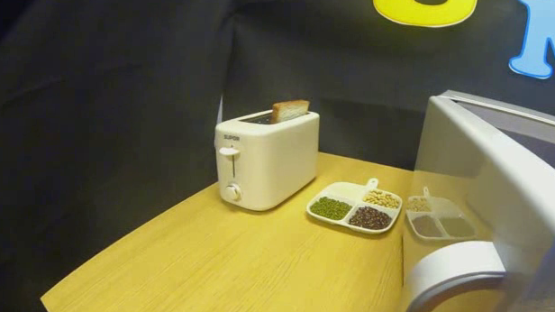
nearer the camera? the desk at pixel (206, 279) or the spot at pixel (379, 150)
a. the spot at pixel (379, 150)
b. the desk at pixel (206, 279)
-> b
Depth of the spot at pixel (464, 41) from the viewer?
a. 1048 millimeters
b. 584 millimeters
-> b
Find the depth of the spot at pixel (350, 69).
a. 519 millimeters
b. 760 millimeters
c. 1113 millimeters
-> b
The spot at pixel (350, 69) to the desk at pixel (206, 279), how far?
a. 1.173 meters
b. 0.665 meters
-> b
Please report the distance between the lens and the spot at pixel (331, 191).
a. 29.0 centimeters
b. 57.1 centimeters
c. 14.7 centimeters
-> b
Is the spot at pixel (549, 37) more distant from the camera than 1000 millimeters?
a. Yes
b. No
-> b
